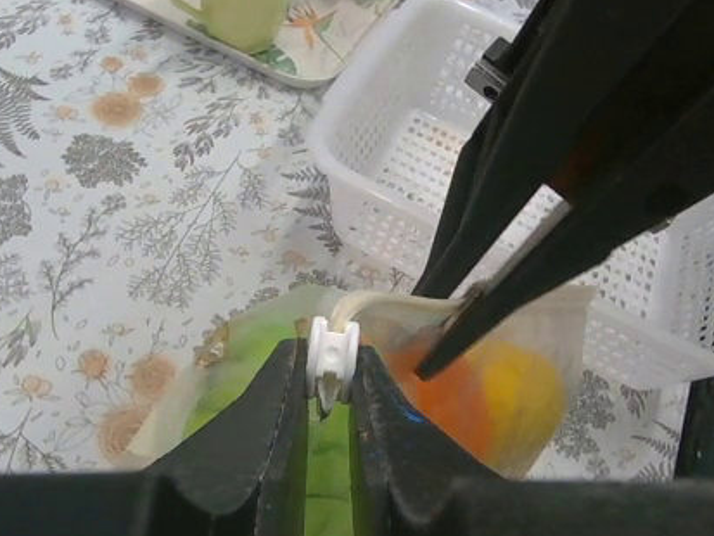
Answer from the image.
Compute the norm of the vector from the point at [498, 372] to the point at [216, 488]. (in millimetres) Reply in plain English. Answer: Roughly 156 mm in a straight line.
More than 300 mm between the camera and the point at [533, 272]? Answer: no
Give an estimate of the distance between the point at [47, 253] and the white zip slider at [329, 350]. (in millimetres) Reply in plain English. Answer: Around 401 mm.
